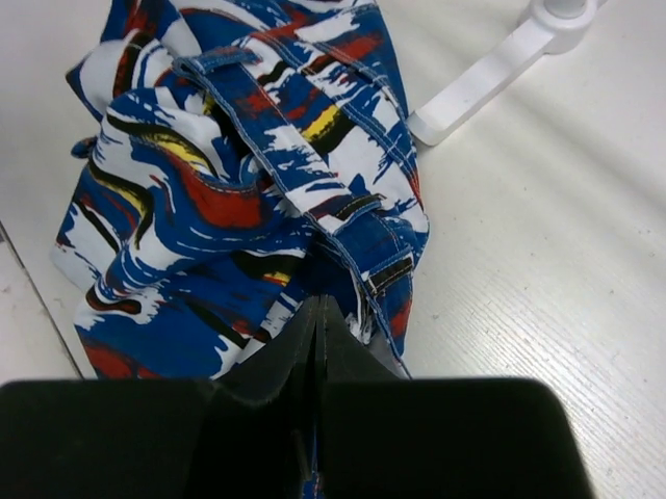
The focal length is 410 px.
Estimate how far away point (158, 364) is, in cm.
25.0
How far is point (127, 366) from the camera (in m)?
0.261
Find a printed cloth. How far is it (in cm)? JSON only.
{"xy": [248, 186], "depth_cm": 22.9}
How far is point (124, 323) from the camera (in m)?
0.269
